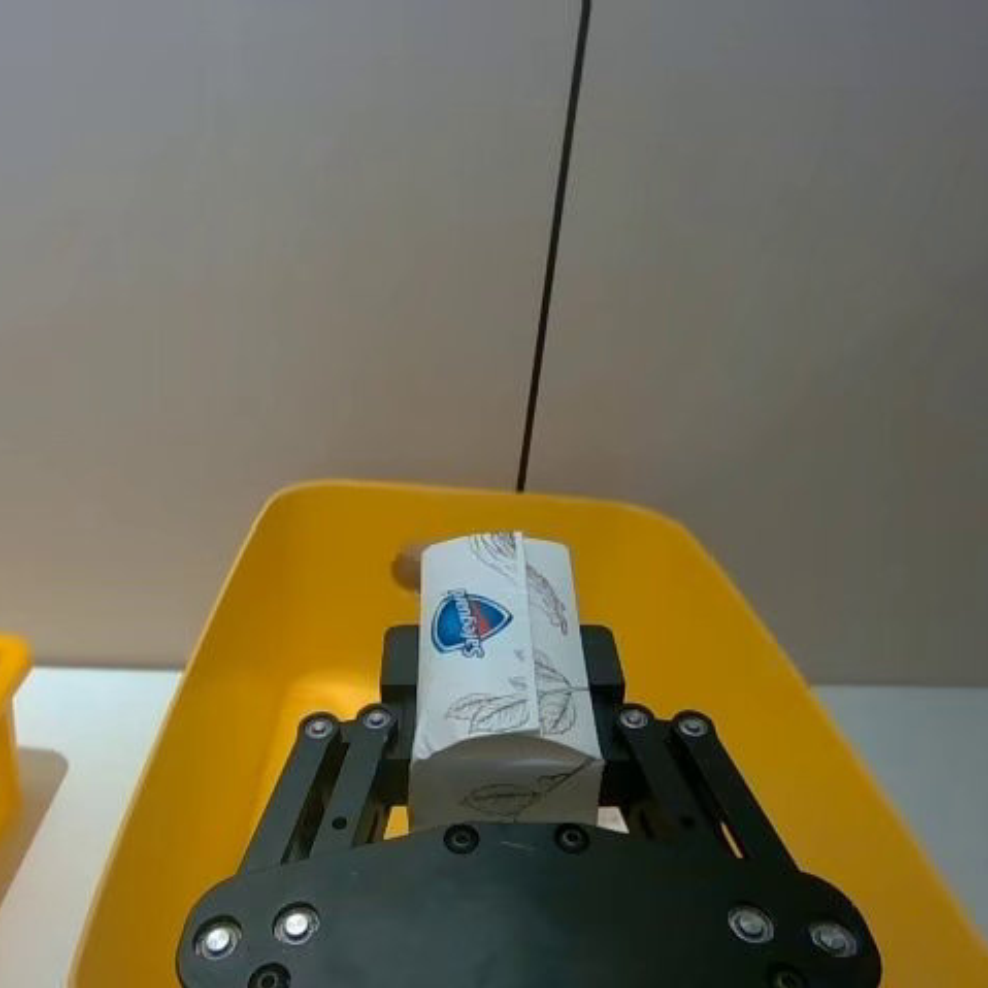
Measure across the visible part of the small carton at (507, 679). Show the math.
Actual size ≈ 3.2 cm
Edge pixels: (417, 679), (588, 679)
Apparent size = 588 - 417 = 171 px
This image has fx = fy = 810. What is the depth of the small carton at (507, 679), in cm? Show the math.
Distance from the camera = focal length * actual size / apparent size = 810 * 3.2 / 171 = 15.2 cm
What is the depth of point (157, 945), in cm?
20.6
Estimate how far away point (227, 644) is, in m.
0.310
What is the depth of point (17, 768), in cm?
33.9
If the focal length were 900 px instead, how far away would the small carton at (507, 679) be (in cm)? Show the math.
Distance from the camera = focal length * actual size / apparent size = 900 * 3.2 / 171 = 16.8 cm
